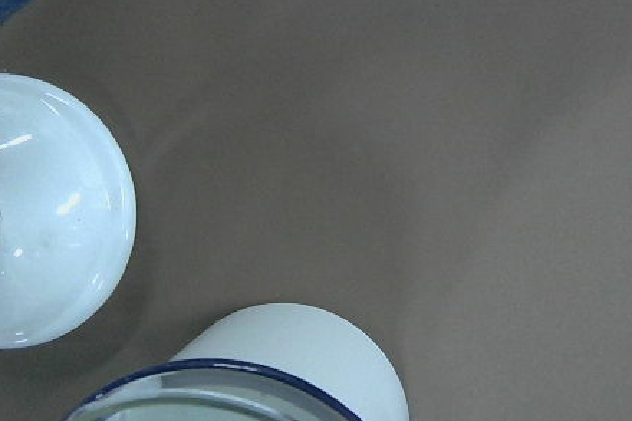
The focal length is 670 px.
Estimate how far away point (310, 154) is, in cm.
26.1
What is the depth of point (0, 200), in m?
0.245
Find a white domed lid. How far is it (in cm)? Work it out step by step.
Position in the image: (25, 197)
Opposite edges: (23, 76), (23, 345)
Span in pixels = 345 - 76 = 269 px
True span ≈ 10.2 cm
Distance = focal length * true span / span in pixels = 670 * 10.2 / 269 = 25.4 cm
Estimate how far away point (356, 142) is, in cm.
26.0
